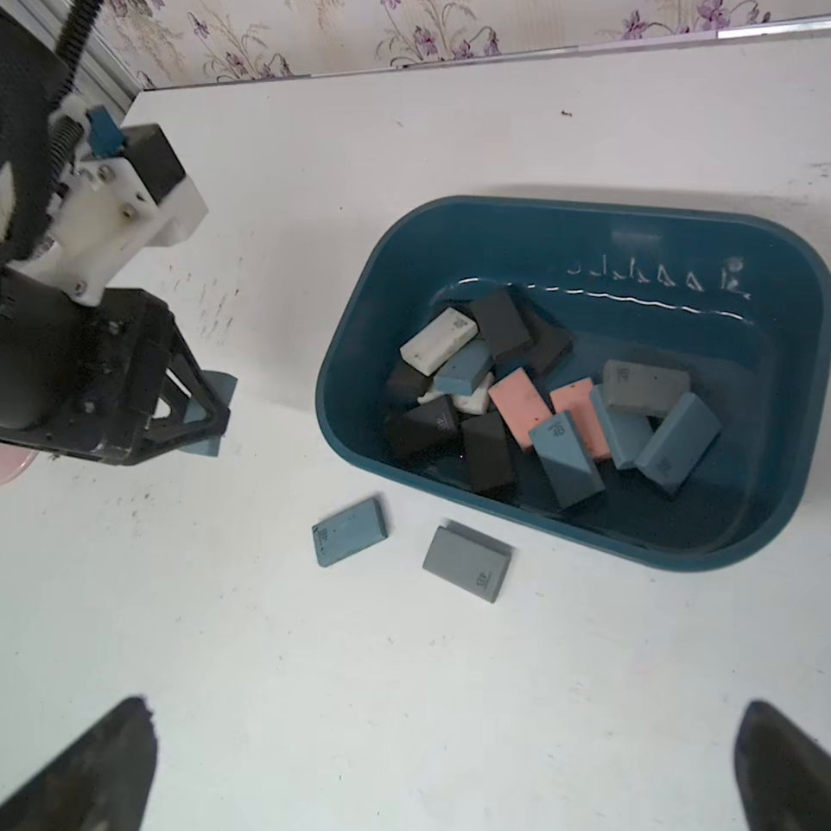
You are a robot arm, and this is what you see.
Question: In a horizontally flipped print of this photo, which half, right or left, should you tell a friend to check for the blue eraser at (689, 430)?
A) right
B) left
Answer: B

Question: Trading the positions of the dark eraser at (424, 426) and the blue eraser at (689, 430), which of them, the blue eraser at (689, 430) or the dark eraser at (424, 426), moves to the right?
A) the dark eraser
B) the blue eraser
Answer: A

